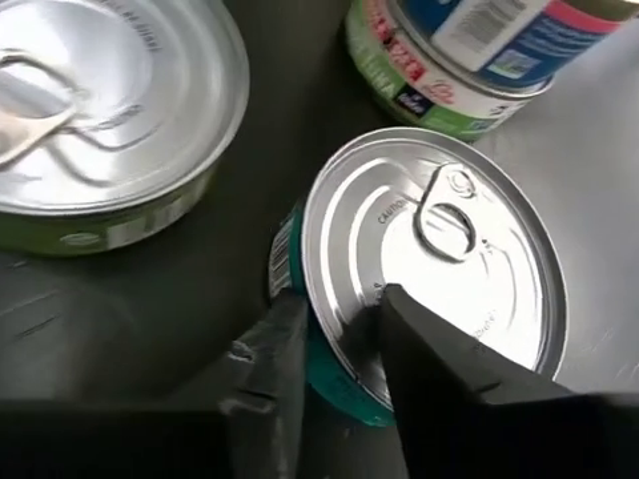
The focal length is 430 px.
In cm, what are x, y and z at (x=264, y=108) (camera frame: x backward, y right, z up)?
(-14.4, -1.9, 4.4)

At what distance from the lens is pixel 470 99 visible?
15.8cm

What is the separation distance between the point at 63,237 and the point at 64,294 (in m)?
0.02

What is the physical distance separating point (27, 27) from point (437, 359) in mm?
105

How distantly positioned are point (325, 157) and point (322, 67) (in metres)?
0.04

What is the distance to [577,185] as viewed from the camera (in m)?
0.19

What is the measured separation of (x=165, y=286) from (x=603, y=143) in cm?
21.0

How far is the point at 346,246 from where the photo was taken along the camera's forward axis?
10.5cm

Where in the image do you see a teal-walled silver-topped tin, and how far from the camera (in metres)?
(431,266), 0.112 metres

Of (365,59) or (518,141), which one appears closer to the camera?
(365,59)

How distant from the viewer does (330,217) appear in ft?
0.35

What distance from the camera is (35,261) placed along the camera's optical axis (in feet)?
0.34

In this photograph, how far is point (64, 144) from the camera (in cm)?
8.4

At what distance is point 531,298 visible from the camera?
0.12m

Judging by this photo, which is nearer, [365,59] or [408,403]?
[408,403]

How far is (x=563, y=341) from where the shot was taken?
12.0 centimetres

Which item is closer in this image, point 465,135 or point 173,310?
point 173,310

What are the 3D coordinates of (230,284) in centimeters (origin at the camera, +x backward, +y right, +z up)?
(-12.1, -2.5, -1.2)
